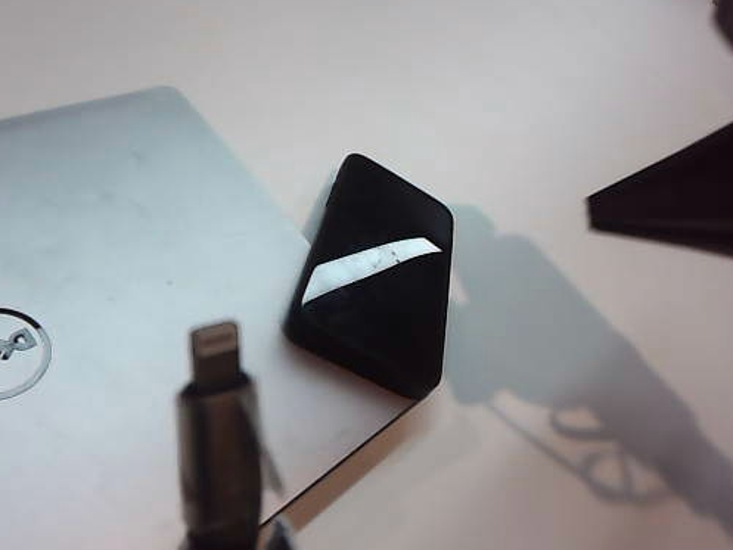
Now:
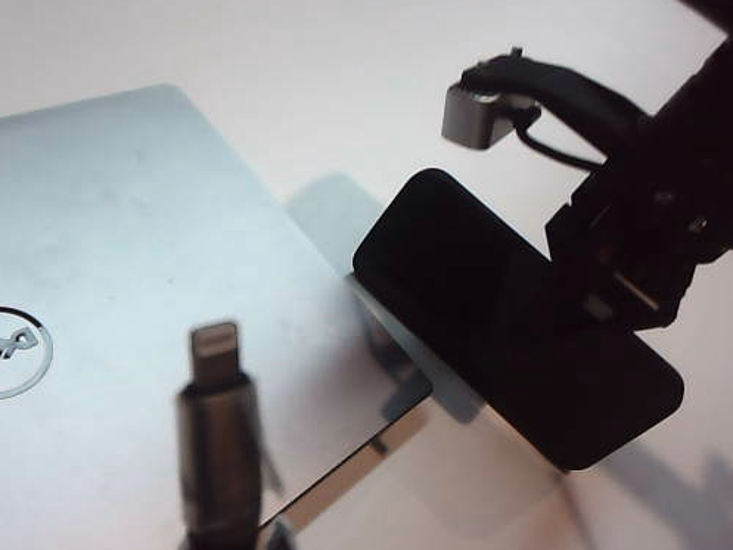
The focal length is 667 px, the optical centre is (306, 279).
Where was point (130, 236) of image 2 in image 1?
[129, 237]
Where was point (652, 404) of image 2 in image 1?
moved
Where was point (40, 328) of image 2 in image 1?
[39, 329]
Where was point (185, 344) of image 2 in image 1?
[184, 344]
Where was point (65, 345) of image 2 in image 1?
[64, 346]
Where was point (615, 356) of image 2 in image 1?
moved
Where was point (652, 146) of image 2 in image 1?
moved
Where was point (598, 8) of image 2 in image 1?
[596, 9]
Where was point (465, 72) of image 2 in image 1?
moved
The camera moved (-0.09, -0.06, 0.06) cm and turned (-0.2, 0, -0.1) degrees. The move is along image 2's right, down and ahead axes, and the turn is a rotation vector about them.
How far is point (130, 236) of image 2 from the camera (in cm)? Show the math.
Match in image 1: (129, 237)
Lens distortion: small
Without the rotation = (129, 237) rotated by (0.2, 0, 0.1) degrees = (129, 234)
Parallax in y = 234 - 236 = -2 px, too small to triangulate
Depth by eye ≈ 31.3 cm
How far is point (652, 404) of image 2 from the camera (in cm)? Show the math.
Match in image 1: it moved, so can't triangulate
Depth by eye ≈ 30.8 cm
